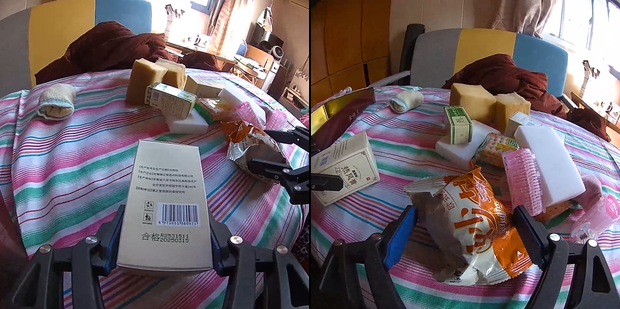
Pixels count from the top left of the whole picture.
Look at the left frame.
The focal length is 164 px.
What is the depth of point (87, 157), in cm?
17.4
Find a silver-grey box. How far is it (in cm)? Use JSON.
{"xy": [165, 205], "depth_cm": 9.2}
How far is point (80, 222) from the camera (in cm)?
12.3
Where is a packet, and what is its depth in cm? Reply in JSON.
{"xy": [249, 146], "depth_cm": 17.7}
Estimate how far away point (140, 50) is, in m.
0.35
